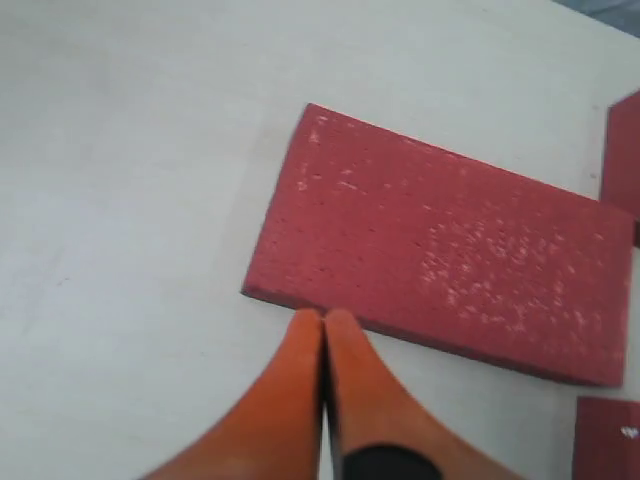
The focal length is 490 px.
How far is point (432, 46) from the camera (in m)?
0.401
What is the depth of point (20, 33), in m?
0.322
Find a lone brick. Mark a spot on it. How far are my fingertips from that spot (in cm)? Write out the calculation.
Where the fingertips would meet: at (324, 348), depth: about 12.0 cm
Lone brick: at (449, 260), depth: about 30.3 cm
Forward = object depth - fingertip depth = 30.3 - 12.0 = 18.3 cm
Right of the fingertips: about 7.9 cm
Down from the fingertips: about -0.6 cm
Total distance = sqrt(forward^2 + right^2 + down^2) = sqrt(18.3^2 + 7.9^2 + (-0.6)^2) = 19.9 cm
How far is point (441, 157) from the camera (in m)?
0.320
